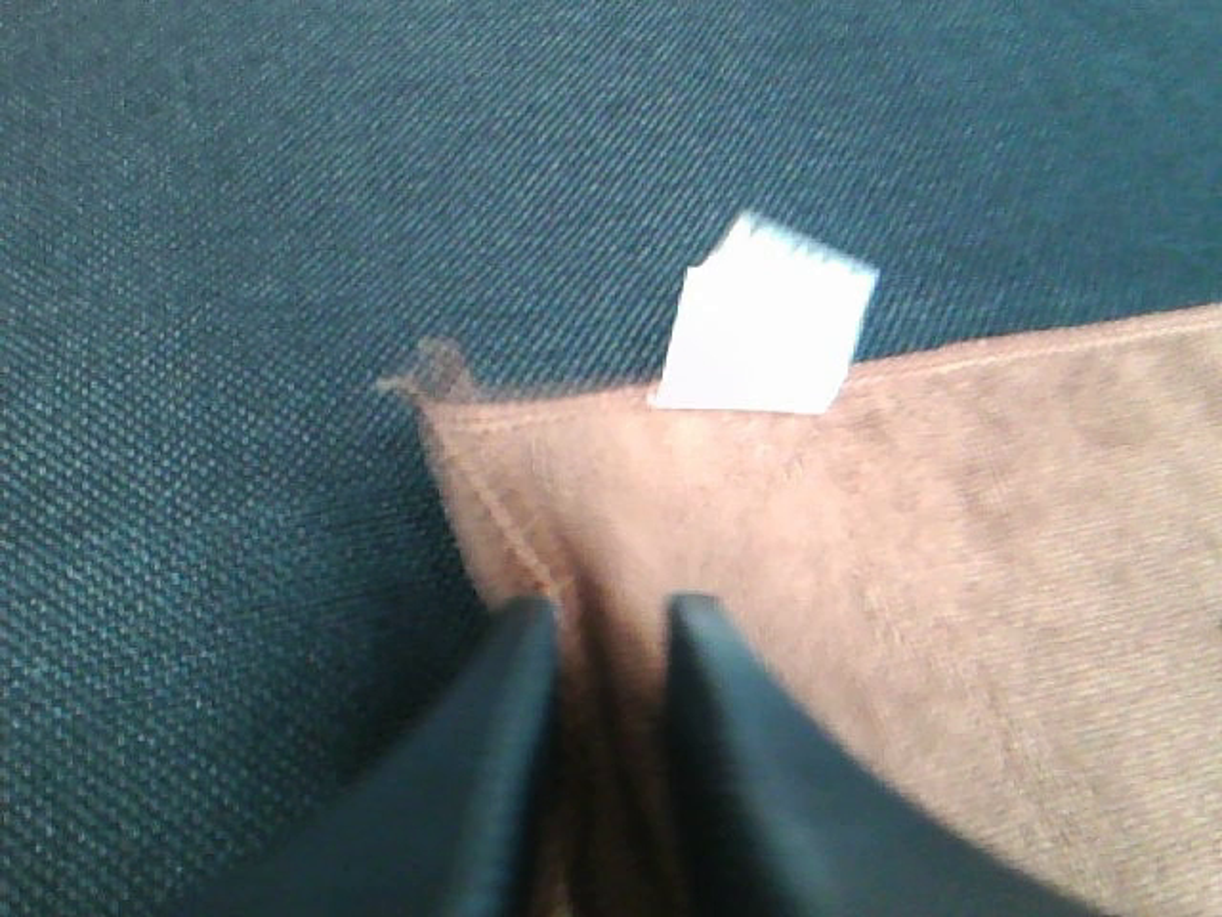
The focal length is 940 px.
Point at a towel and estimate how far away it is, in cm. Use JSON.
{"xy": [919, 554], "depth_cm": 15.2}
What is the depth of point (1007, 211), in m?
0.204
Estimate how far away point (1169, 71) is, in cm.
23.4
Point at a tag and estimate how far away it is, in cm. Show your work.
Position in the image: (764, 316)
Edge pixels: (677, 301), (853, 355)
Apparent size = √((853 - 677)² + (355 - 301)²) = 184 px
Physical size ≈ 3.4 cm
Distance from the camera = focal length · physical size / apparent size = 940 · 3.4 / 184 = 17.4 cm
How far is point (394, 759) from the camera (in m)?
0.080
